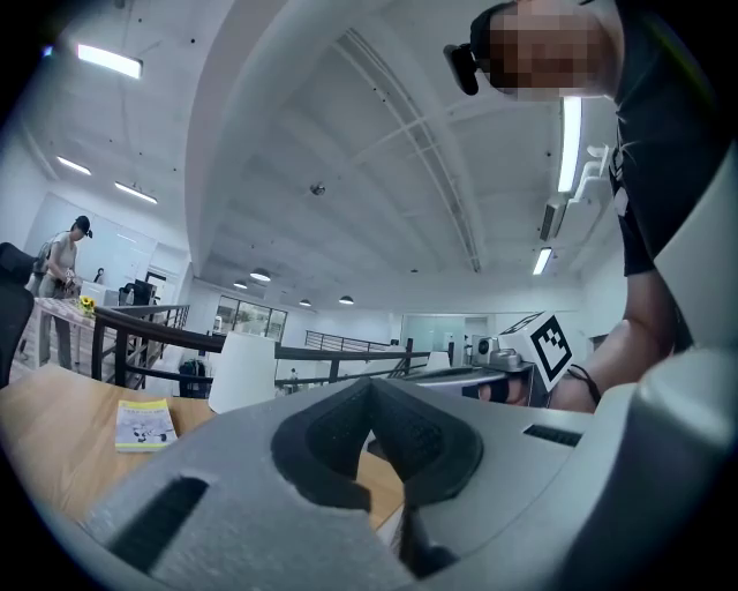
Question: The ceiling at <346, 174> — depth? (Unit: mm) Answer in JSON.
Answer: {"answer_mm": 2648}

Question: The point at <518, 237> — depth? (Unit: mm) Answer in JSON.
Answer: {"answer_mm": 3168}

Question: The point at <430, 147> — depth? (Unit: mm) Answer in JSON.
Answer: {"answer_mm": 1689}

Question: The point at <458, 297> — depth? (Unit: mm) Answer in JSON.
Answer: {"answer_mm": 5148}

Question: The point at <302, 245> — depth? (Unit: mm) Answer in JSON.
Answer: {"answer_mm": 4956}

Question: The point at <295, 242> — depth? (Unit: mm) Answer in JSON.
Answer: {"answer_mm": 4846}

